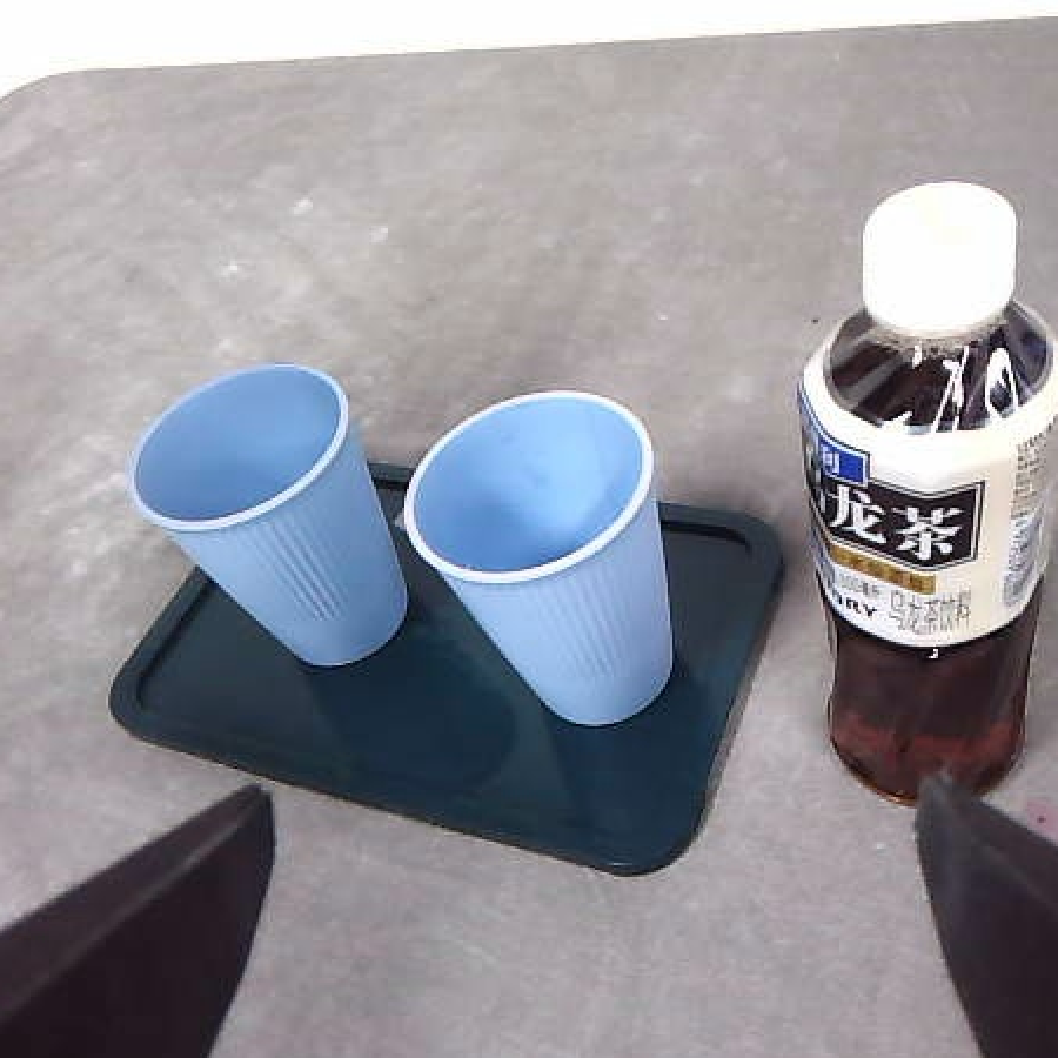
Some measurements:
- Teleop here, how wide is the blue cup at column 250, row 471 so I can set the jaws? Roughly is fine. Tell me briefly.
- About 7 centimeters, judging by the image.
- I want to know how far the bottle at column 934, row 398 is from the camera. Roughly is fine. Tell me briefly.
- Around 23 centimeters.
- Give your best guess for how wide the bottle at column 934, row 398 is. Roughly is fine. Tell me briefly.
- Looks like 6 centimeters.
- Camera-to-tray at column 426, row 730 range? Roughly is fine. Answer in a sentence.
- It's about 41 centimeters away.
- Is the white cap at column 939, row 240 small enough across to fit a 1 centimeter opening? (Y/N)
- N
